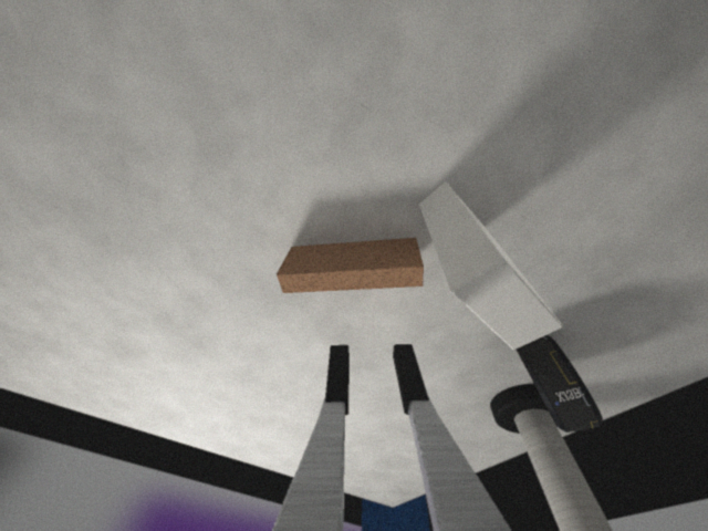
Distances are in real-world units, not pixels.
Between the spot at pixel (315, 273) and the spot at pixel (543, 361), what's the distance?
0.22 meters
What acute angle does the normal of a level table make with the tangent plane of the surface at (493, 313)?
90 deg
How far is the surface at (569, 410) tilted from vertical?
65 deg
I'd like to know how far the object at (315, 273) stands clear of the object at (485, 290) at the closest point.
0.02 meters
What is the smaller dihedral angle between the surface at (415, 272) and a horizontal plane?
1 deg
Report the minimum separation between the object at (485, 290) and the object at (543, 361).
0.12 meters
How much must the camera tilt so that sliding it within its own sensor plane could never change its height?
34 deg
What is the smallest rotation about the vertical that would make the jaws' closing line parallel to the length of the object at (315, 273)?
7 deg
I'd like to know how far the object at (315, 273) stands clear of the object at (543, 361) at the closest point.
0.14 meters
